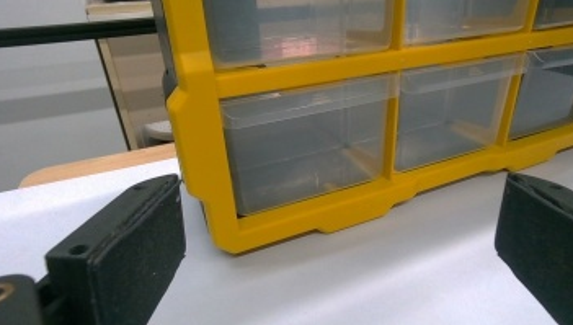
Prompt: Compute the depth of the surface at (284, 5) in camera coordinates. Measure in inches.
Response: 7.6 inches

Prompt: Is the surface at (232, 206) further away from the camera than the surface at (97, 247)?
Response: yes

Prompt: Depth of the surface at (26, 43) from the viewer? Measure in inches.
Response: 33.8 inches

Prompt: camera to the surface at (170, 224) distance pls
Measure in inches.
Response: 3.2 inches

